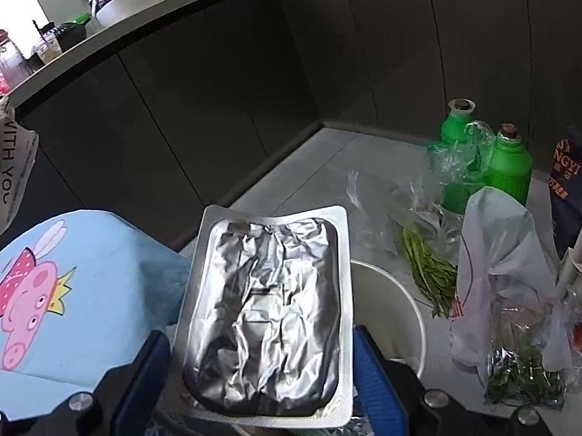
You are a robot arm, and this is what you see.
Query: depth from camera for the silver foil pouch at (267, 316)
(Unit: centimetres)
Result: Looks like 12.0cm.
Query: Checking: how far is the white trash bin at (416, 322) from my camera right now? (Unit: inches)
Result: It's about 10.6in away.
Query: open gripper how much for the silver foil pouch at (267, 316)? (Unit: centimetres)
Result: My estimate is 6.5cm.
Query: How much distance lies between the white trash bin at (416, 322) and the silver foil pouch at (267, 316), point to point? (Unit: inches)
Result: The distance is about 8.0in.
